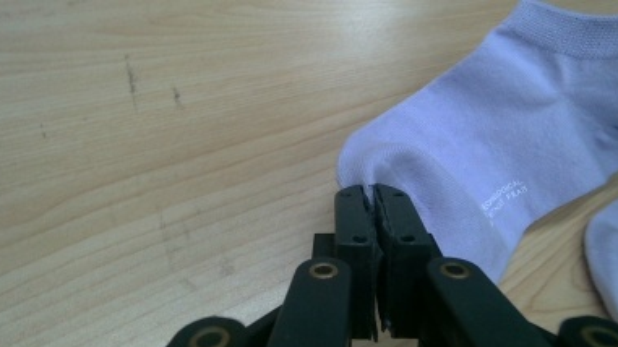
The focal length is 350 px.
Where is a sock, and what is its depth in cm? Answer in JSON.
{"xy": [523, 127], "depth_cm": 16.1}
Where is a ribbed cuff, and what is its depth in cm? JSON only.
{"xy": [581, 36], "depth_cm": 14.5}
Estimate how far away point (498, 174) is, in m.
0.164
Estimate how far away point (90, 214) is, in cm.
15.3
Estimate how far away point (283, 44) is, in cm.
21.7
